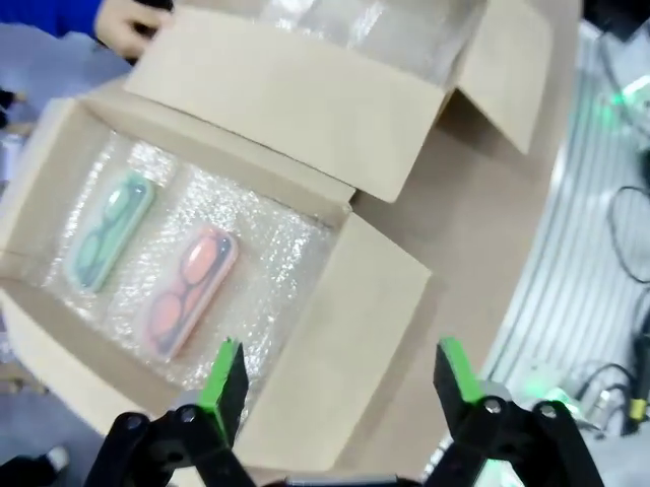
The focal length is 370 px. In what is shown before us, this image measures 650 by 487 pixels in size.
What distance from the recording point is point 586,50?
0.619 m

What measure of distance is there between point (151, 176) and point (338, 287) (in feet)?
0.966

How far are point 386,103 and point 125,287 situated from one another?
371mm

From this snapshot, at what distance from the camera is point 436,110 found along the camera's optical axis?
330 mm

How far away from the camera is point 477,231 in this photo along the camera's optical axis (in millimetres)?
415

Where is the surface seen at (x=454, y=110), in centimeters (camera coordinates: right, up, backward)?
(17.0, 18.3, -44.0)

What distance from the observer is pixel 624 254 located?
1.799 ft

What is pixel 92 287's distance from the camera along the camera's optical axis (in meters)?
0.412

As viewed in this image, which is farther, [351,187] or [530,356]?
[530,356]

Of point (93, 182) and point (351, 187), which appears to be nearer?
point (351, 187)

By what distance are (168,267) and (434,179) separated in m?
0.337

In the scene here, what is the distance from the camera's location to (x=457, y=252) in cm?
41.2

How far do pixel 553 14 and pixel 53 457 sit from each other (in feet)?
7.177

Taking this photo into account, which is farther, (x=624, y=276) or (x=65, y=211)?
(x=624, y=276)

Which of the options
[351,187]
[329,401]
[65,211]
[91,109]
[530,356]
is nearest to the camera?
[329,401]

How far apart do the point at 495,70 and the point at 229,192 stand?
1.106 feet

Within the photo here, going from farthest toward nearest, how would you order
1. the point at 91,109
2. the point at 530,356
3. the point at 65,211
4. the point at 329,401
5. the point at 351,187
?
the point at 530,356, the point at 65,211, the point at 91,109, the point at 351,187, the point at 329,401

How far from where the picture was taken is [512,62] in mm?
350

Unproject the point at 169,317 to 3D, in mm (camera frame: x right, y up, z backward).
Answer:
(-185, -81, -406)

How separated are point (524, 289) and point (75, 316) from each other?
671 mm

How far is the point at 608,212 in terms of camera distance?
56.2 cm

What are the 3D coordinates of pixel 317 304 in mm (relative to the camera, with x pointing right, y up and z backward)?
(-6, -46, -299)

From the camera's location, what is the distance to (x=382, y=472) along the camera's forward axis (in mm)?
375
